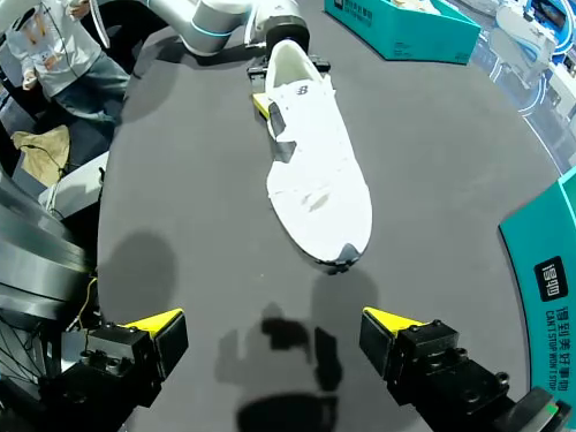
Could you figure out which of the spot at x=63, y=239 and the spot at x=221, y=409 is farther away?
spot at x=63, y=239
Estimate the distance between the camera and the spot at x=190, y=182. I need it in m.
0.334
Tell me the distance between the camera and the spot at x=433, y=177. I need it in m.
0.309
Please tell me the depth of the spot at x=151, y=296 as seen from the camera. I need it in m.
0.270
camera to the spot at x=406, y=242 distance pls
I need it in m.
0.276
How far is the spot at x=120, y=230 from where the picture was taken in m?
0.312
